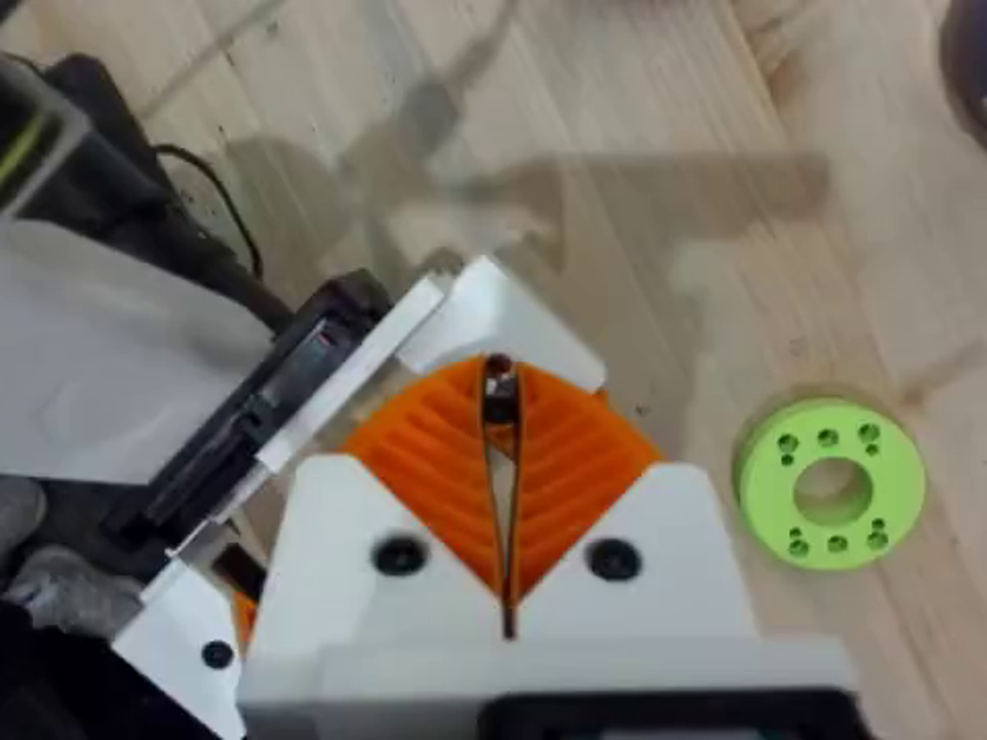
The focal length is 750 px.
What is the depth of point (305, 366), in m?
0.21
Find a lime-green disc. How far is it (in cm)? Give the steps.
Pixel: (831, 531)
Endpoints: (737, 484), (924, 484)
Apparent size = 924 − 737 = 187 px
Real size ≈ 9.0 cm
Depth = focal length × real size ÷ apparent size = 750 × 9.0 ÷ 187 = 36.1 cm
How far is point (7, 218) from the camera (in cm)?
12.8
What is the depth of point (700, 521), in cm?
14.4
